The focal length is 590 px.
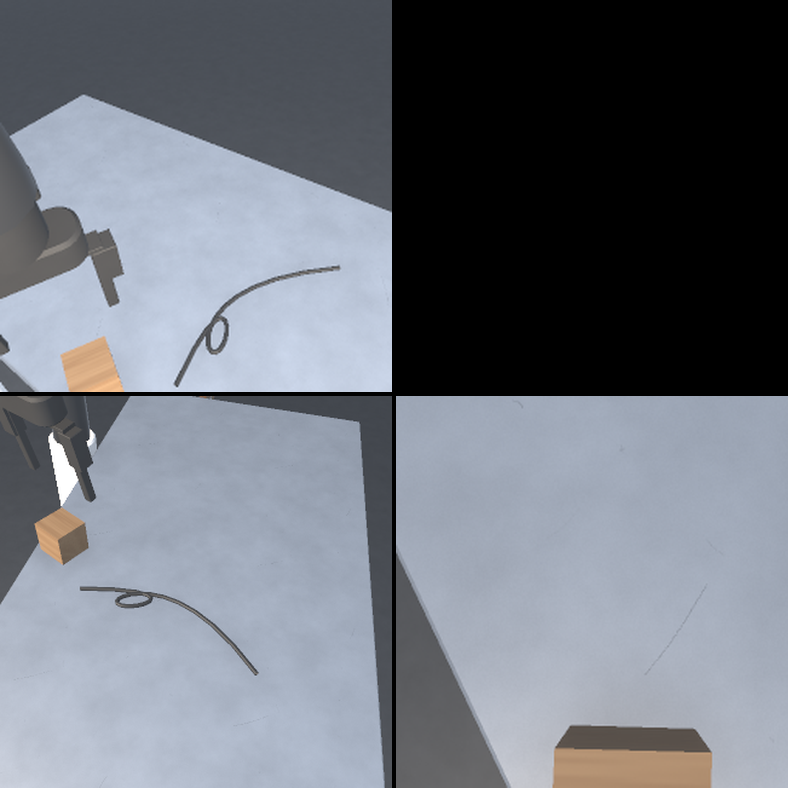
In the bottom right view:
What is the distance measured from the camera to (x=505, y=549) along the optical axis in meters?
0.25

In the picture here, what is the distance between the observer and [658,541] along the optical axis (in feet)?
0.82

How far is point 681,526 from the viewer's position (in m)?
0.25

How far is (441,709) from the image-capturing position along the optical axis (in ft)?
3.43

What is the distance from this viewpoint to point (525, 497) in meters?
0.26

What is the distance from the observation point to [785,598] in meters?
0.24

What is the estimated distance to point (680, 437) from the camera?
25.3 cm

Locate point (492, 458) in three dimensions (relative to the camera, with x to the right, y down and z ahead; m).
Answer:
(-0.041, -0.056, 0.257)

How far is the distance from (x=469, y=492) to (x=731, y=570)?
4.55 inches

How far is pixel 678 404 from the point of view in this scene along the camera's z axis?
0.834ft

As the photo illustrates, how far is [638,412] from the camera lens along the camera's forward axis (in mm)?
255

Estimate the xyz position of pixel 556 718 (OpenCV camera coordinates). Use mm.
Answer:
(-15, 53, 247)

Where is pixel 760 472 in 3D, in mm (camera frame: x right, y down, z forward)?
(73, -52, 250)
